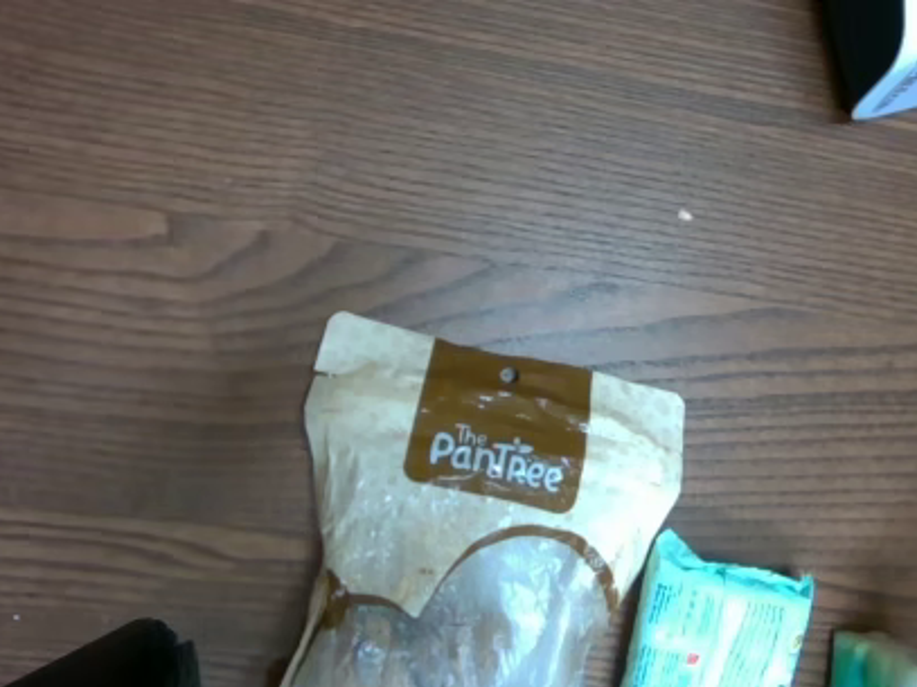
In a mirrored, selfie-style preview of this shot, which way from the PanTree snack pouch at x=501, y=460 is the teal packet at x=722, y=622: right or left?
Left

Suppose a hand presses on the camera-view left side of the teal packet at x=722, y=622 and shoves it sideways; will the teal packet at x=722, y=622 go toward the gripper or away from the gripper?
Away from the gripper

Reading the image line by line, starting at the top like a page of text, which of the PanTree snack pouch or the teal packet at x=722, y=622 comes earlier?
The PanTree snack pouch

